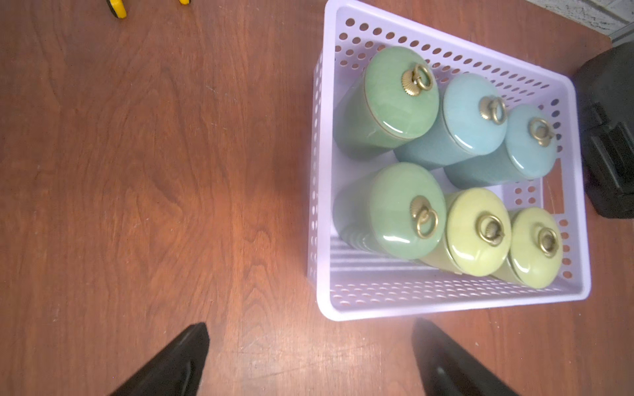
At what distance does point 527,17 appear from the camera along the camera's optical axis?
0.399m

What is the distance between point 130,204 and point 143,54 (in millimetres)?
139

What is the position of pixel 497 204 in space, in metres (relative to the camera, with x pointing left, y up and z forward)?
(-0.178, -0.002, 0.214)

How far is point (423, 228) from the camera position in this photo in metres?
0.184

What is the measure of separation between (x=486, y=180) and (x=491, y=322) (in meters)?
0.197

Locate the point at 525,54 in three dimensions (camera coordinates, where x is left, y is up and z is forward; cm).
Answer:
(-37.4, 24.3, 38.9)

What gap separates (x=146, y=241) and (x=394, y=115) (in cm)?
25.0

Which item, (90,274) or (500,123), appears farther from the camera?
(500,123)

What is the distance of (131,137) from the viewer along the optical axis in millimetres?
210

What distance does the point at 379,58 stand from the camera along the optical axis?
19.3 cm

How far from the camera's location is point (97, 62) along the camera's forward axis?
208mm

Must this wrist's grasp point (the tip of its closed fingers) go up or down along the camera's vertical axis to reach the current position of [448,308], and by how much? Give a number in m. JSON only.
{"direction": "down", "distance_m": 0.038}

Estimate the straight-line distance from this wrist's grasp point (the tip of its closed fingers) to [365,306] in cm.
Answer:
10.2

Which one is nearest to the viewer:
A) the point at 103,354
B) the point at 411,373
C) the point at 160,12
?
the point at 103,354

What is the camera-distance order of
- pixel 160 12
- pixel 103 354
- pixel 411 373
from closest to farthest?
pixel 103 354 < pixel 160 12 < pixel 411 373

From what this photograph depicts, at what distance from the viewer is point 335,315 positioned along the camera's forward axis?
16.7 cm

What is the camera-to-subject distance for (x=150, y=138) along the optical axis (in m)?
0.215

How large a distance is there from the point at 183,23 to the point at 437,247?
1.106ft

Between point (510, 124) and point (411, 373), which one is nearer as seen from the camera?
point (510, 124)

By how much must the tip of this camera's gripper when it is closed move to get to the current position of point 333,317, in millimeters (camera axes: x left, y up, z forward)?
(-15, -30, 71)

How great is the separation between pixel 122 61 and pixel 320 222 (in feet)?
0.789

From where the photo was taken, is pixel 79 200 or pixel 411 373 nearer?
pixel 79 200

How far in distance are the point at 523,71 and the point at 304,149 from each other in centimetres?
27.3

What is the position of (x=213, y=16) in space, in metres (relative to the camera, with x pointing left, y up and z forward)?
(0.108, 0.190, 0.241)

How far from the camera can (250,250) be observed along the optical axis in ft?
0.763

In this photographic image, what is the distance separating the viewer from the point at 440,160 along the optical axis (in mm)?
252

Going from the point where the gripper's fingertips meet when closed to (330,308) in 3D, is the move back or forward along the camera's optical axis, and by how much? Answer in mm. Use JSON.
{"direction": "forward", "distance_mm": 72}
